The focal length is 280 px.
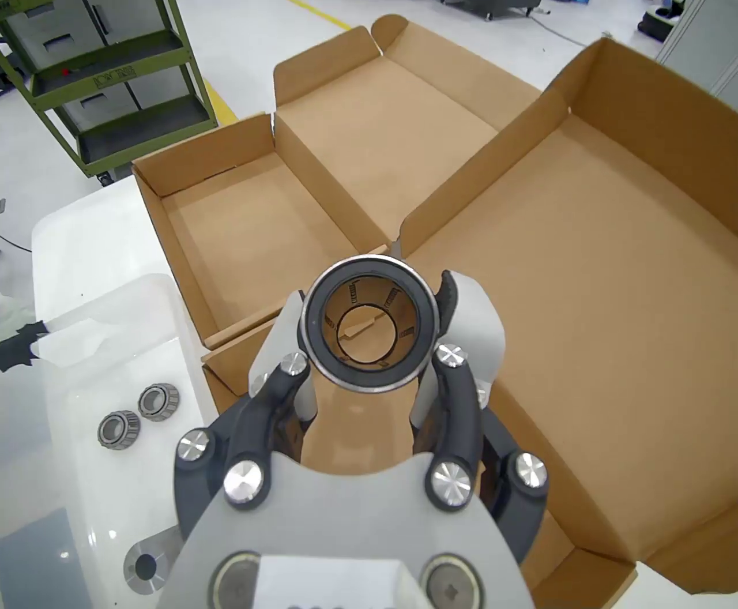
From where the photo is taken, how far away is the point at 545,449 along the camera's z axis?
21.0 cm

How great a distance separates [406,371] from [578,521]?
10.08 inches

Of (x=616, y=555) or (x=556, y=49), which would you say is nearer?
(x=616, y=555)

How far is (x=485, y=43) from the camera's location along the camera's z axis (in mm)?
2195

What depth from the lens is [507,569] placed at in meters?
0.046

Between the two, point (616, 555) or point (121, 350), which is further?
point (121, 350)

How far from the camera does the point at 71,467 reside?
10.27 inches

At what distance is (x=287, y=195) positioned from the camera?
41.9cm

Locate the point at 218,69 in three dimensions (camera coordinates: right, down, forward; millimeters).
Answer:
(-982, -1595, 1863)

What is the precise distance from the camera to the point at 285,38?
211.2cm

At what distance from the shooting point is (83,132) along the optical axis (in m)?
1.302

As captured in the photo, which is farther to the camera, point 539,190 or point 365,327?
point 365,327

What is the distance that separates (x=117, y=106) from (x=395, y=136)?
1.774 meters

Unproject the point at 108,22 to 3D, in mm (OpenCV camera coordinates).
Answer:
(-1090, -1196, 1050)

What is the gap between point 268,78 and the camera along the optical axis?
1787 mm

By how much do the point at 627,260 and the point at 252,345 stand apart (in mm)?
320

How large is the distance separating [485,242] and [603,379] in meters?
0.141

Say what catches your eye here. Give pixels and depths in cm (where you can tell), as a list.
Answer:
- green metal shelf cart (111, 74): 99.3 cm
- clear plastic tray (86, 357)
- large metal cylindrical bearing (370, 327): 32.2 cm
